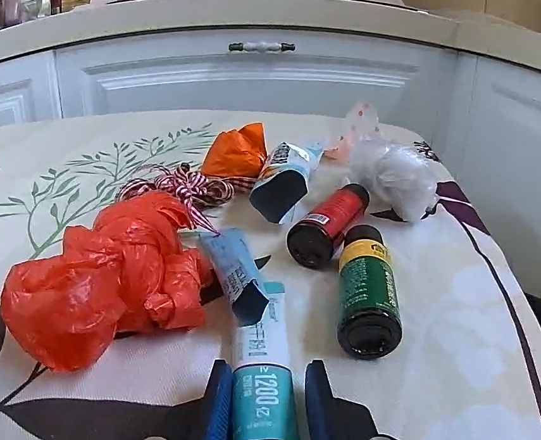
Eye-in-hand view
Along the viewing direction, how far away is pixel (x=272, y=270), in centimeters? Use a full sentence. Seen from the camera, pixel (x=272, y=270) lies at a depth of 18.3 centimeters.
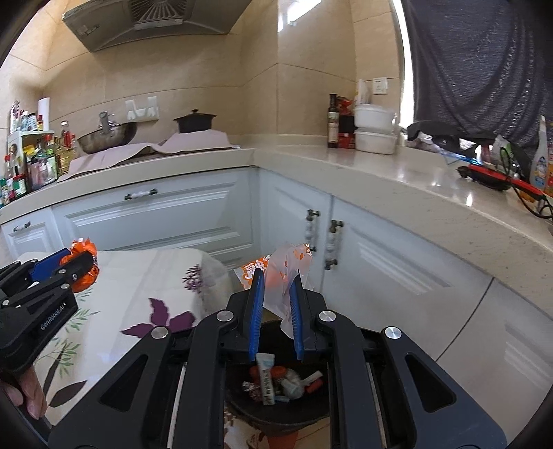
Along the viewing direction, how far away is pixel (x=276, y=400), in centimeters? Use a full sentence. Seen from the camera, pixel (x=276, y=400) lies at a depth of 37.2 centimeters.
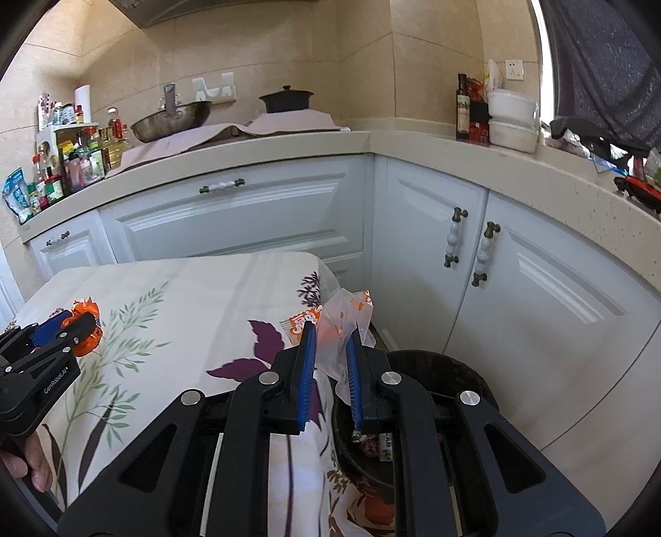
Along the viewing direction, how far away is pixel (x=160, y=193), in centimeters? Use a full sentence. Seen from the camera, pixel (x=160, y=193) lies at a depth of 52.3 centimeters.
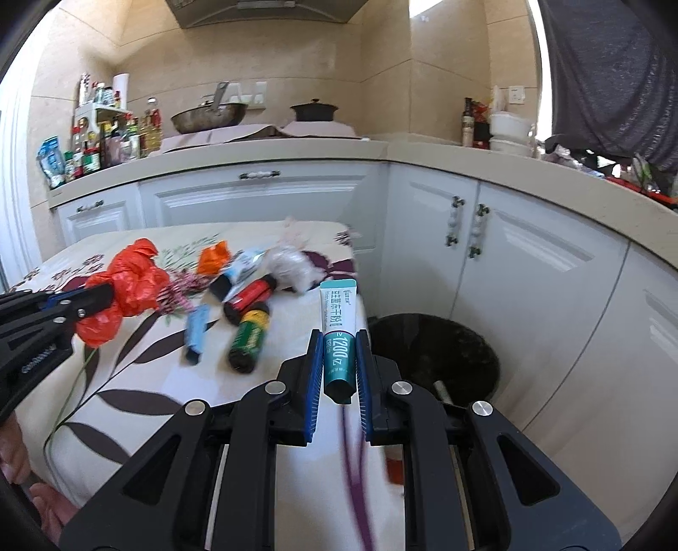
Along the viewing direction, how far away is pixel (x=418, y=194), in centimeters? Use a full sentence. Seen from the camera, pixel (x=418, y=194) lies at a depth of 68.4 centimeters.
